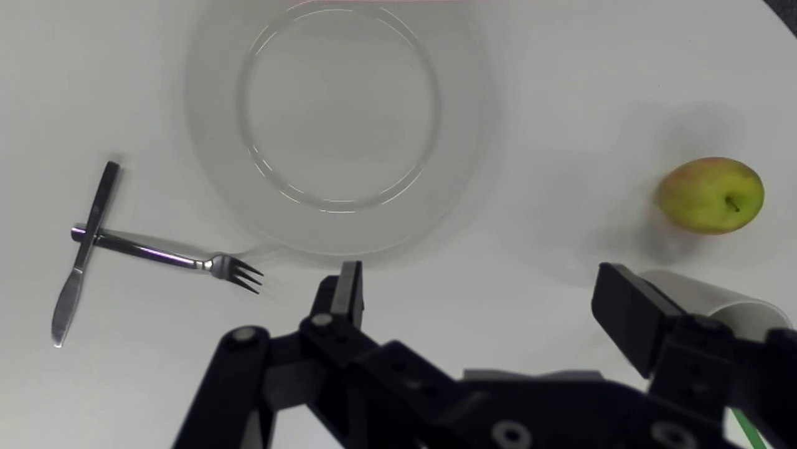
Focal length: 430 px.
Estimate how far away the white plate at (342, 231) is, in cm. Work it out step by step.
Physical span ≈ 25.9 cm
Edges: (189, 129), (490, 129)
Span in the image = 490 - 189 = 301 px
Depth = focal length * physical span / span in the image = 430 * 25.9 / 301 = 37.0 cm
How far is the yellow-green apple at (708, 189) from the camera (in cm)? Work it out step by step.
Physical span ≈ 6.6 cm
Edges: (708, 157), (708, 234)
Span in the image = 234 - 157 = 77 px
Depth = focal length * physical span / span in the image = 430 * 6.6 / 77 = 36.9 cm
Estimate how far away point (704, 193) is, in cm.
35.6
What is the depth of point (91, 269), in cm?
41.0
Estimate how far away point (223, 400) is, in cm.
8.5
